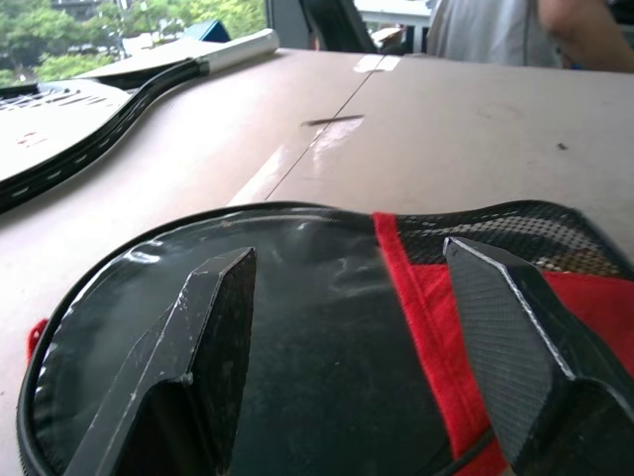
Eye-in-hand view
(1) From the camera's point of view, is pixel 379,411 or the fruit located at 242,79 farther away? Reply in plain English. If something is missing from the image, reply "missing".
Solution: missing
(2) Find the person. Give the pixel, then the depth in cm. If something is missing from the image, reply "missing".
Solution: 515,30, 80.7 centimetres
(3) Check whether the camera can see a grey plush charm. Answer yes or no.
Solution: No
